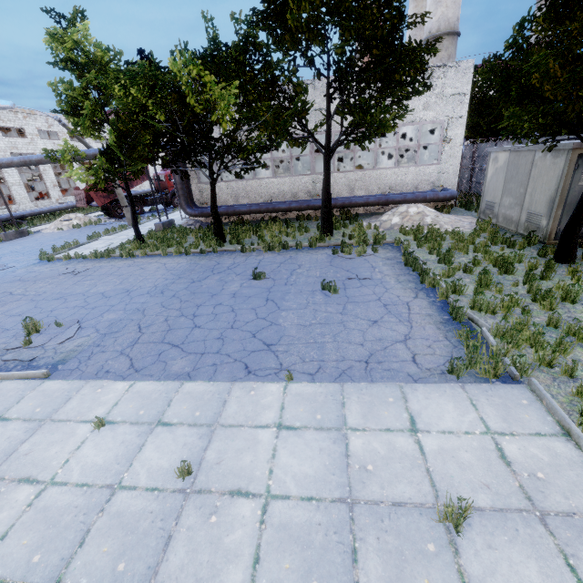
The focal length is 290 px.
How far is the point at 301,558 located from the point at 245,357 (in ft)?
11.8

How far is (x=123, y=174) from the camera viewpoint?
14.5m

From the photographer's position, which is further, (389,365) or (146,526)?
(389,365)

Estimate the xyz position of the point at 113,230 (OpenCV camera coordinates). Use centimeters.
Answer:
(-1279, -435, 2094)

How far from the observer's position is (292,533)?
3.17 meters

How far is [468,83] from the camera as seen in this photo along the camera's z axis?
54.4 feet

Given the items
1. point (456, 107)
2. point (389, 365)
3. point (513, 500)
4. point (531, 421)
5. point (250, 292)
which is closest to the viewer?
point (513, 500)

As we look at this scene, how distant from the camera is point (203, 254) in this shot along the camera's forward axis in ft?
45.1

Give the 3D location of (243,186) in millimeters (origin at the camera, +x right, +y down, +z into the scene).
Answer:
(-3315, -7292, 20203)

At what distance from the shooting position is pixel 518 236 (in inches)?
486

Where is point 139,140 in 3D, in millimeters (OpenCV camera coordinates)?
(-6845, -6804, 13156)

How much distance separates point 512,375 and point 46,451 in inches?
296

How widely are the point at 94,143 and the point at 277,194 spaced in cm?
3887

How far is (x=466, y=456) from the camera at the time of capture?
12.5ft

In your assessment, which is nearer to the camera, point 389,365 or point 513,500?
point 513,500

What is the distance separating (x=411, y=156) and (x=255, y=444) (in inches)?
1204

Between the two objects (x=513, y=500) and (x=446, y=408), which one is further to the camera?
(x=446, y=408)

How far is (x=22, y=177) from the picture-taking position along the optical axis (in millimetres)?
49719

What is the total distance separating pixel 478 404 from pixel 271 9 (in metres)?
15.1

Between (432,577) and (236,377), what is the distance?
12.6 feet

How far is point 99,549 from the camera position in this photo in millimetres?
3180

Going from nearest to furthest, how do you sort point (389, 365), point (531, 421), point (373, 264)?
1. point (531, 421)
2. point (389, 365)
3. point (373, 264)

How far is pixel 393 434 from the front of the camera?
13.7 ft
